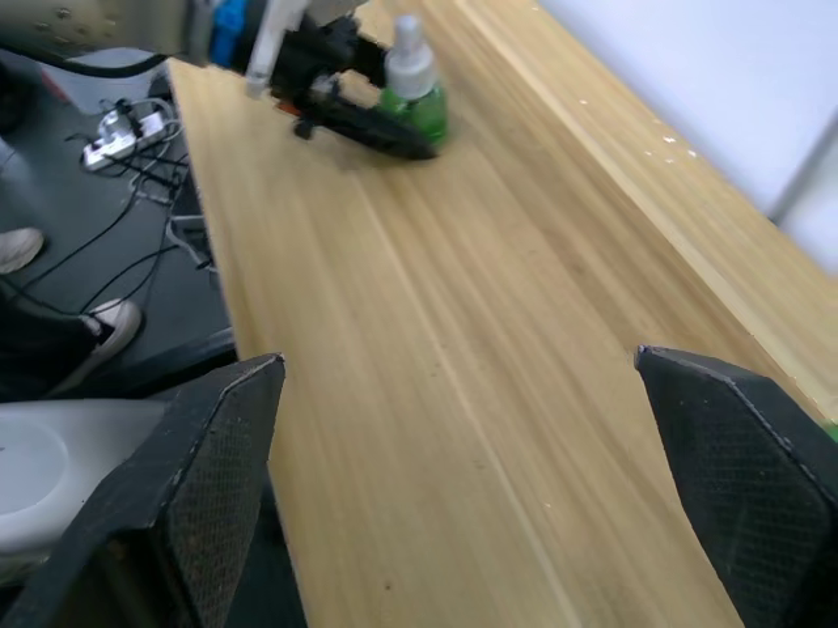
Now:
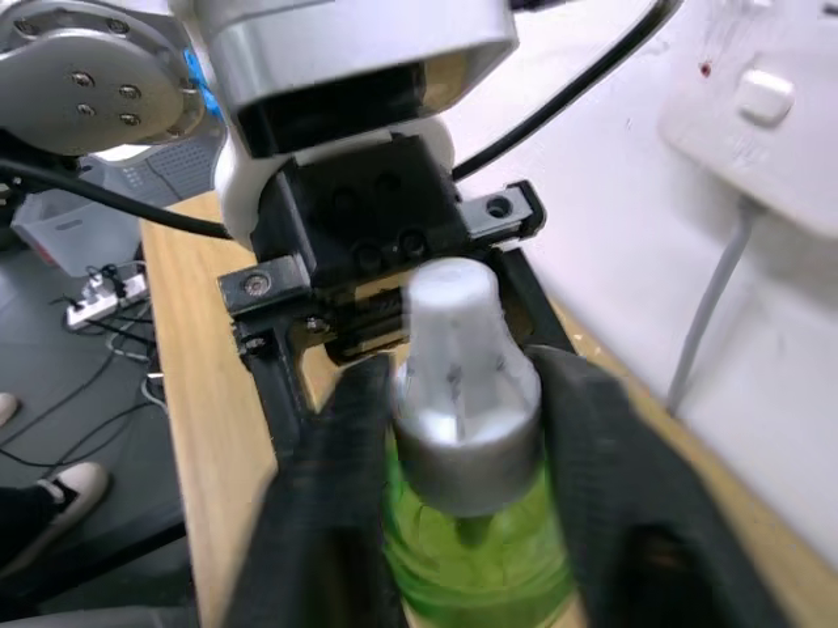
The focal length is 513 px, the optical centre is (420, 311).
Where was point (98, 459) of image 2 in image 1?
[131, 298]
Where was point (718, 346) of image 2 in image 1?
out of view
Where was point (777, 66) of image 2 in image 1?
out of view
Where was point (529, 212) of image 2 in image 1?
out of view
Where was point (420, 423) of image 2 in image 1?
moved
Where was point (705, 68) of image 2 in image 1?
out of view
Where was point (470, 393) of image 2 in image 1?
moved
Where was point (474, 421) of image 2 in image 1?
moved
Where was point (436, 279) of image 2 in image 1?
moved
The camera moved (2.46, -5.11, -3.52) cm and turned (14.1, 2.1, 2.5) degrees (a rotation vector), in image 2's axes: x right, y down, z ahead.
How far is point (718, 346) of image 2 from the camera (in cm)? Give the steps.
Match in image 1: out of view, so can't triangulate
Depth ~ 27.2 cm
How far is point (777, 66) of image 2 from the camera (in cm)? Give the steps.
Match in image 1: out of view, so can't triangulate
Depth ~ 16.0 cm
